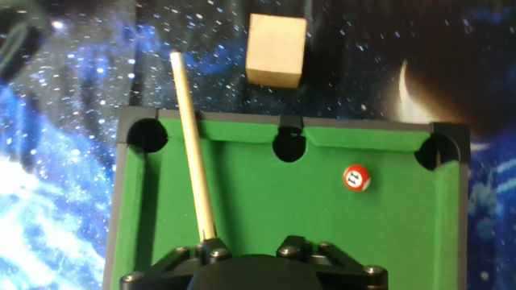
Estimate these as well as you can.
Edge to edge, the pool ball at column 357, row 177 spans 2.4 cm.
